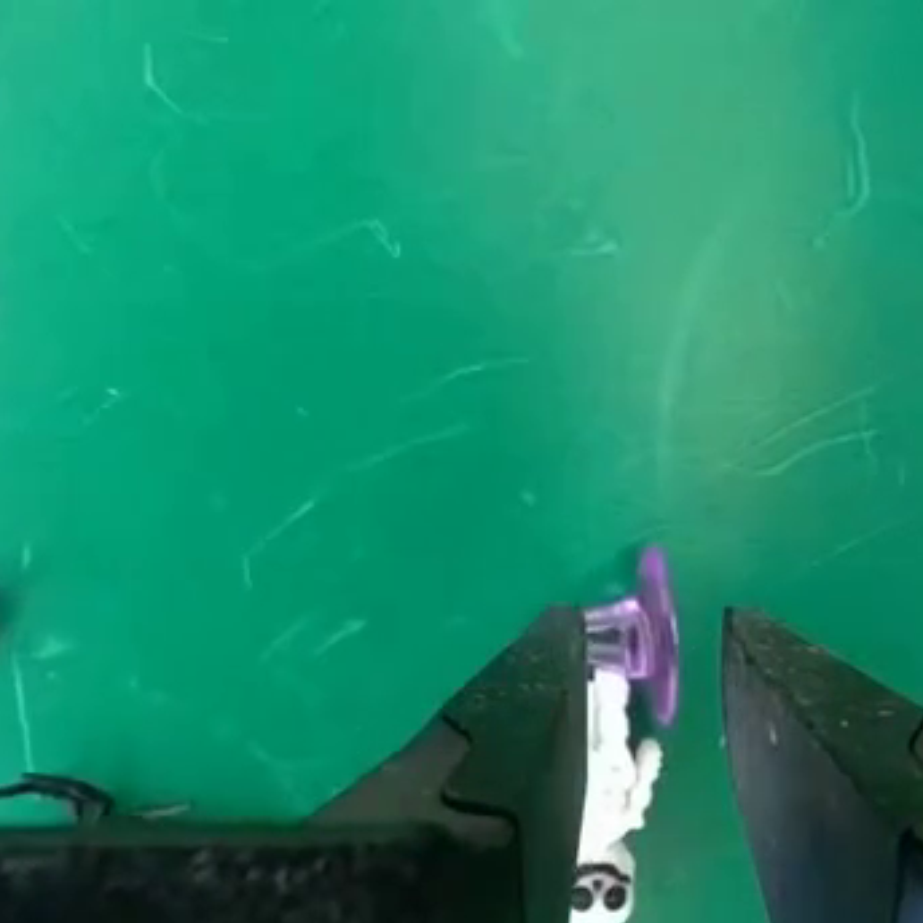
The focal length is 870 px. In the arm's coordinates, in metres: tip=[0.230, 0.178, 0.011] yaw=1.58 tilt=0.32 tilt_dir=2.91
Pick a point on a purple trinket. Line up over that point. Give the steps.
Purple trinket: at (647, 639)
Spot straight below the gripper: (642, 621)
Error right in the image ≈ 0.001 m
Error up in the image ≈ -0.003 m
Image right, in the arm's axes = (cos(yaw), sin(yaw)) = (cos(1.58), sin(1.58)) = (-0.009, 1.000)
Image up, in the arm's axes = (-sin(yaw), cos(yaw)) = (-1.000, -0.009)
Move = error right × image right + error up × image up = 0.001 × (-0.009, 1.000) + (-0.003) × (-1.000, -0.009) = (0.003, 0.001) m
New position = tip + move = (0.230, 0.178) + (0.003, 0.001) = (0.233, 0.179) m
Length of the move = √(0.003² + 0.001²) = 0.003 m
Lined up to begin with (within 0.02 m)? 0.003 < 0.02, so yes
